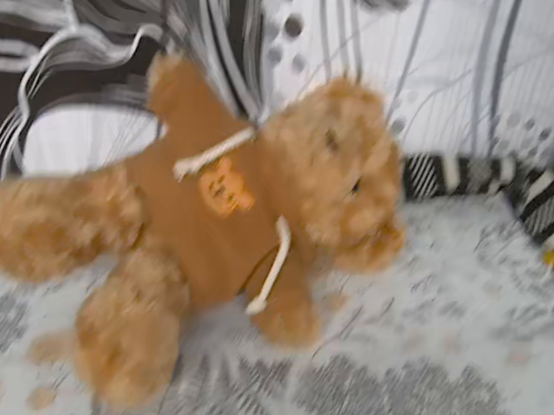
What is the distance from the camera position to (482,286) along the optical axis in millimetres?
449

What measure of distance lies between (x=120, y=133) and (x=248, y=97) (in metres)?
0.108

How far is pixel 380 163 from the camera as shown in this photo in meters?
0.424

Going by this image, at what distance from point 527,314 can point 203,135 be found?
0.277 meters

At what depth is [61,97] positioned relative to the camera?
1.467 ft

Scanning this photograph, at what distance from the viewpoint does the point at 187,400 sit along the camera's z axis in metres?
0.368

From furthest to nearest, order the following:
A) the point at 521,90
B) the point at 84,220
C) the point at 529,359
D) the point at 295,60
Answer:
the point at 521,90
the point at 295,60
the point at 529,359
the point at 84,220

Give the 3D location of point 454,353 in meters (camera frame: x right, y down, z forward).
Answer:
(0.130, 0.101, 0.399)

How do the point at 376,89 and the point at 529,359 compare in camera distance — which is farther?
the point at 376,89

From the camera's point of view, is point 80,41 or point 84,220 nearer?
point 84,220

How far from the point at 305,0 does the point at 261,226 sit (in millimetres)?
160

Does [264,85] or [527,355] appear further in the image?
[264,85]

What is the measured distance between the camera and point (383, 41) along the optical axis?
0.458 meters

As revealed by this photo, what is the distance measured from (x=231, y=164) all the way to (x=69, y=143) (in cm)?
15.6

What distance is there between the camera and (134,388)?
0.964 ft

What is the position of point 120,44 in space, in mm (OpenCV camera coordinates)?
(-116, -109, 434)

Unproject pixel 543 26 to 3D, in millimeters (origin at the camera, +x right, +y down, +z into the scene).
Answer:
(210, -129, 465)

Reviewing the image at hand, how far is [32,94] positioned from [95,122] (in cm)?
4.9

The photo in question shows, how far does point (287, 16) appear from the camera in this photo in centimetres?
43.9

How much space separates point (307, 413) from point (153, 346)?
122 mm

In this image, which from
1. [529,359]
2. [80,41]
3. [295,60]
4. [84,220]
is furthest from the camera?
[295,60]

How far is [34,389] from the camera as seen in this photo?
0.372 m

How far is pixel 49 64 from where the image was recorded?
43.3 centimetres
